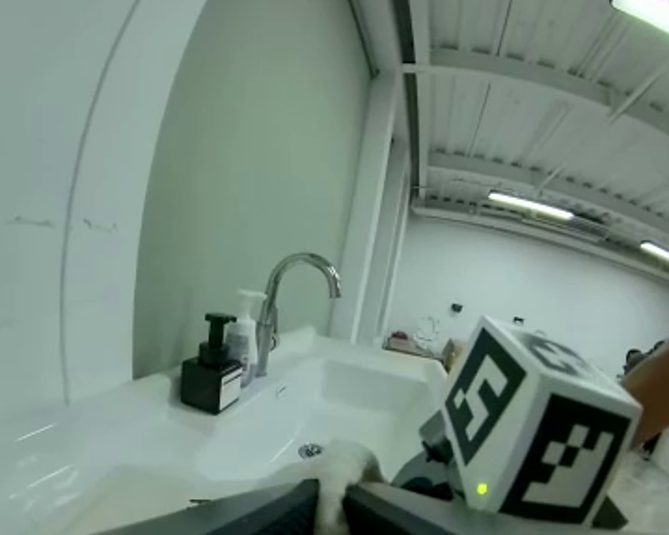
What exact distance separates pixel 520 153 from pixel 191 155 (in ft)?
12.417

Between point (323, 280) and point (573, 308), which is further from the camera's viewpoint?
point (573, 308)

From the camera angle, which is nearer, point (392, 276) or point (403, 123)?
point (403, 123)

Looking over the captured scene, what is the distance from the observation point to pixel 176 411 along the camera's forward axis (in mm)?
328

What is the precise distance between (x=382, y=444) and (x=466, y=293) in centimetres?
451.5

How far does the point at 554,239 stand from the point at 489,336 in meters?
5.551

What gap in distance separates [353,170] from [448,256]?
11.070 ft

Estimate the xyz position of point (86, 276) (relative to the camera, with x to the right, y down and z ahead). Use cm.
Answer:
(-26.9, -0.5, 25.1)

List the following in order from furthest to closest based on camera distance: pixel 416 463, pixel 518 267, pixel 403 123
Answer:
pixel 518 267 → pixel 403 123 → pixel 416 463

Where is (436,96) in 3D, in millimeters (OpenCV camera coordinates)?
(968, -1700, 2594)

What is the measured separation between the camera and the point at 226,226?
71.0cm

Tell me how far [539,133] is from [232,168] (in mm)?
3295

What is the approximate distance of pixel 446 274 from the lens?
4.665 metres

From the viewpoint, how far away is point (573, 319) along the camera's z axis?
4107 millimetres

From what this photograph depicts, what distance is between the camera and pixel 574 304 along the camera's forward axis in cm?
414.5

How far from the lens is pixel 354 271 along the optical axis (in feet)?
6.353

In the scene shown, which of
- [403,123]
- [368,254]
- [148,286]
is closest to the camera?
[148,286]

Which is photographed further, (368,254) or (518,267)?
(518,267)

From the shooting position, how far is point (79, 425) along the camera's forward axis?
20.5 cm

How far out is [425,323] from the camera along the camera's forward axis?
449.3cm

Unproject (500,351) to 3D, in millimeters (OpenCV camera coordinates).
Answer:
(73, 34, 109)

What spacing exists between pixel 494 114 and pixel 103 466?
3.530 m

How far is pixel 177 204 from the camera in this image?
0.544m
